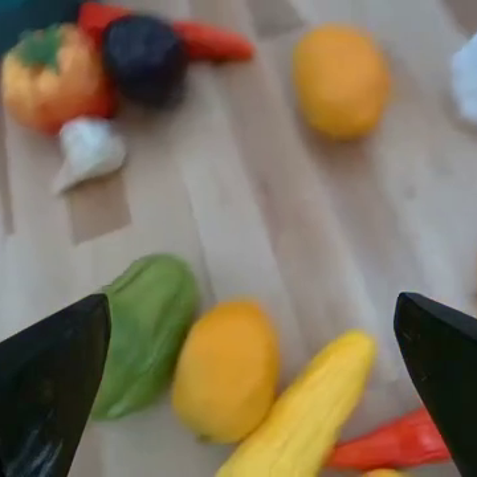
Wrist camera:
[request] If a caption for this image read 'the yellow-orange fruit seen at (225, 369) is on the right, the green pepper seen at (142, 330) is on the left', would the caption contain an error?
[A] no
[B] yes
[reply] A
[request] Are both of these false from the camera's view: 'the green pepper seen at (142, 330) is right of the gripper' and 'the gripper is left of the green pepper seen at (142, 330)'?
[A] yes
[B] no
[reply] A
